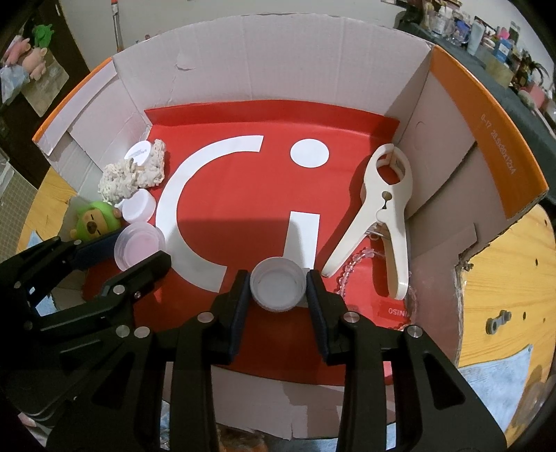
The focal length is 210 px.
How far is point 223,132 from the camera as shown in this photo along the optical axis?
175mm

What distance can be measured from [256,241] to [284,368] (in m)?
0.085

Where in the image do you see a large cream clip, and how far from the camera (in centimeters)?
(386, 216), 11.9 centimeters

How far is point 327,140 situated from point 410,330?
14.8 centimetres

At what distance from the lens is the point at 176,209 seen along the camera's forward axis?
0.500 feet

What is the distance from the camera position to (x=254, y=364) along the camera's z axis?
112 millimetres

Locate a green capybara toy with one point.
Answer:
[94, 223]

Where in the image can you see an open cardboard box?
[278, 63]

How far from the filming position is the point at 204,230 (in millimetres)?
146

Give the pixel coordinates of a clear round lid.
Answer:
(139,243)

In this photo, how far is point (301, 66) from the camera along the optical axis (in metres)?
0.124

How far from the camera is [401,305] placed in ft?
0.379

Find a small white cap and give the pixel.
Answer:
(278, 287)

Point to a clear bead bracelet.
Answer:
(351, 268)

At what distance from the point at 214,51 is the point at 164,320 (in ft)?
0.659

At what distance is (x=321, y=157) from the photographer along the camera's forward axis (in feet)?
0.517

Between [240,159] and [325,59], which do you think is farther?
[240,159]

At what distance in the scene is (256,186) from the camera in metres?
0.154

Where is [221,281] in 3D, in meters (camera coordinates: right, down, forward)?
(-0.037, 0.038, 0.133)

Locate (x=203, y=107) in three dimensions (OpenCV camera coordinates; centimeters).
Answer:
(-6.7, -10.4, 16.4)

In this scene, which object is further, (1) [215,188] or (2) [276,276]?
(1) [215,188]

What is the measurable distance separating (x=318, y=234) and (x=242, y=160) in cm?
8.3
